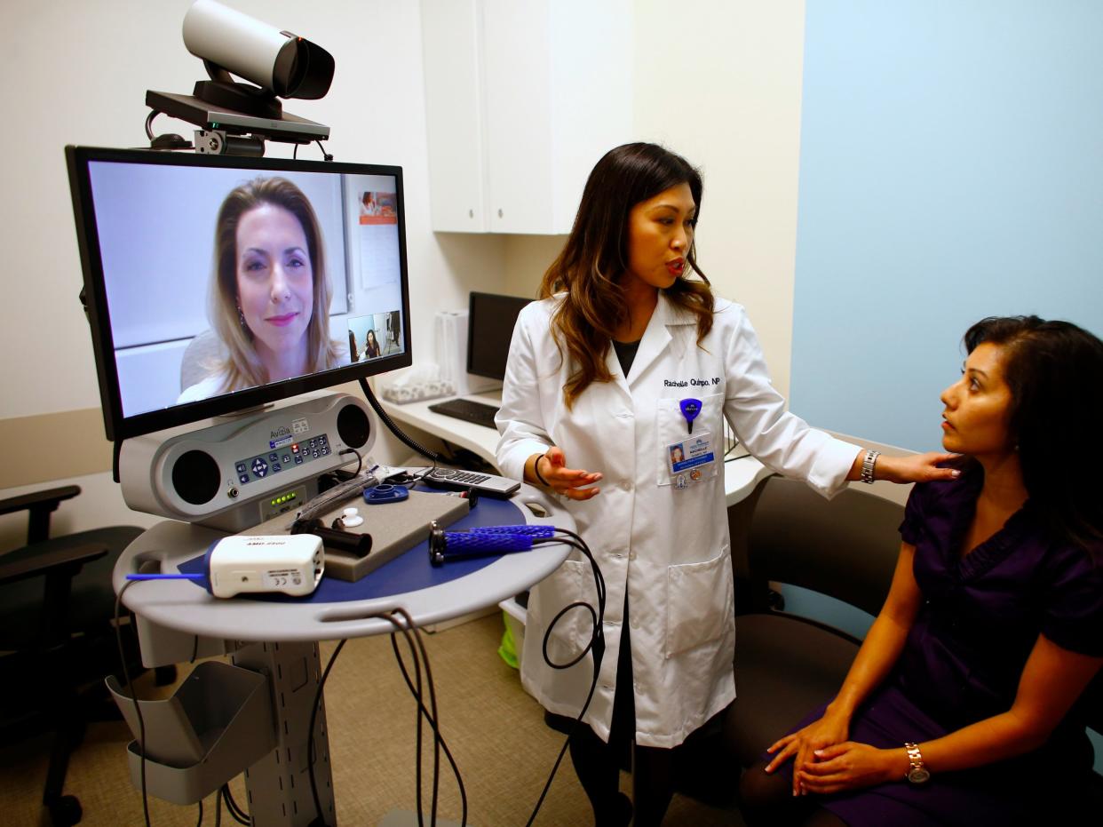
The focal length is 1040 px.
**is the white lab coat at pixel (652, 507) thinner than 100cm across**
Yes

